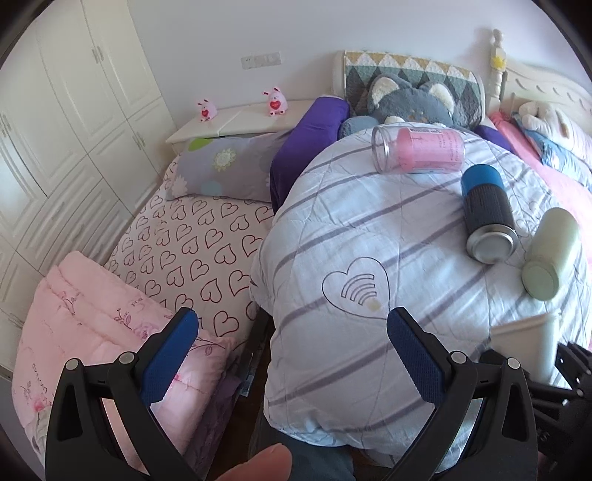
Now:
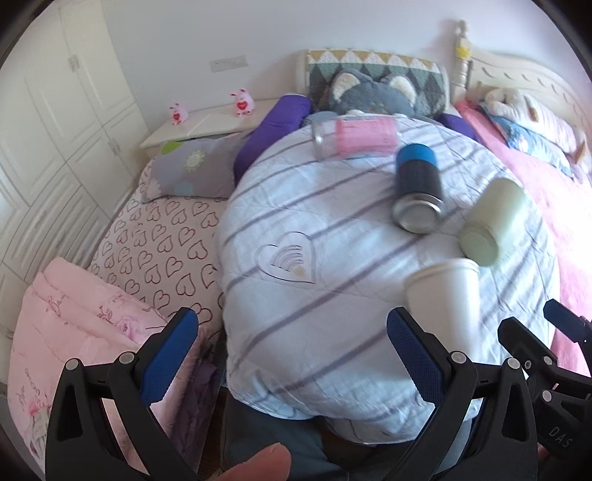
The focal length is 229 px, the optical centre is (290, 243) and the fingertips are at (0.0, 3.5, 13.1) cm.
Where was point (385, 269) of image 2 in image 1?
[460, 304]
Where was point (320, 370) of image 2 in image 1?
[392, 415]
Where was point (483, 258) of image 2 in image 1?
[544, 293]
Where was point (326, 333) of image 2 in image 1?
[402, 377]
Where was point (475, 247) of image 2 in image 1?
[539, 283]
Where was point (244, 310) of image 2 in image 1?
[308, 349]
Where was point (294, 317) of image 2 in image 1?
[369, 359]
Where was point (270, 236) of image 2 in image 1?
[338, 260]
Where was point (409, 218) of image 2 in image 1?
[482, 249]
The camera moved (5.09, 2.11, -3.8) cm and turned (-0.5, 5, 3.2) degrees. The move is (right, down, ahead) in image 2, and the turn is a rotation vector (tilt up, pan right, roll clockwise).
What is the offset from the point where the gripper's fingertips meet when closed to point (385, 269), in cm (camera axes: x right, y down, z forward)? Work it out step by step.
In image 1: (460, 304)
Lens distortion: too large to triangulate
Depth by eye: about 22.0 cm
Right of the camera: about 9.8 cm
Down from the camera: about 2.7 cm
Offset = (right, down, depth) - fingertips = (9.8, 2.7, 22.0) - (0.0, 3.5, 13.1) = (9.8, -0.8, 8.9) cm
Between the fingers? no
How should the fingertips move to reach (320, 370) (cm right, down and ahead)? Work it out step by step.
In image 1: (392, 415)
Lens distortion: too large to triangulate
Depth by eye: about 17.6 cm
Right of the camera: about 2.6 cm
Down from the camera: about 11.1 cm
Offset = (right, down, depth) - fingertips = (2.6, 11.1, 17.6) - (0.0, 3.5, 13.1) = (2.6, 7.6, 4.5) cm
Between the fingers? no
